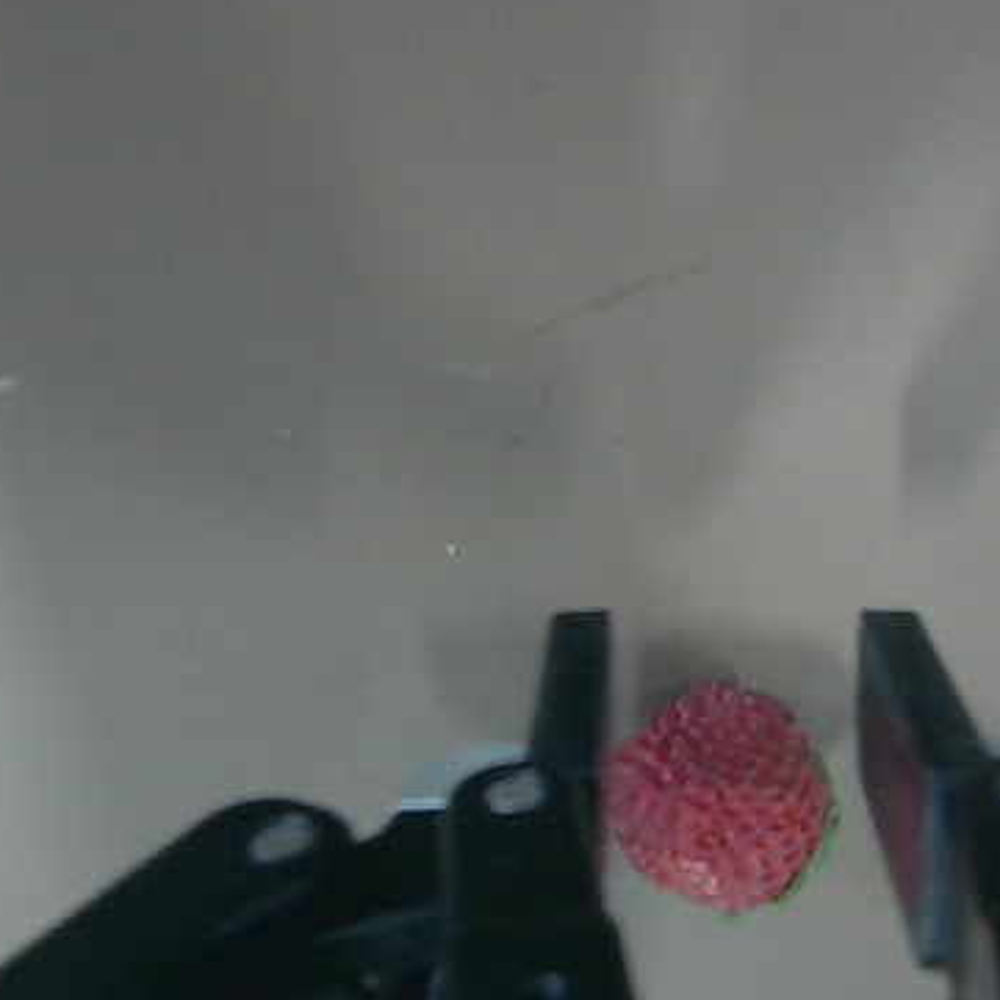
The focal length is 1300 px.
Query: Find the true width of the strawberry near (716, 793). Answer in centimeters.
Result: 3.0 cm
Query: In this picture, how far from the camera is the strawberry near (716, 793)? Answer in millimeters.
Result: 173 mm
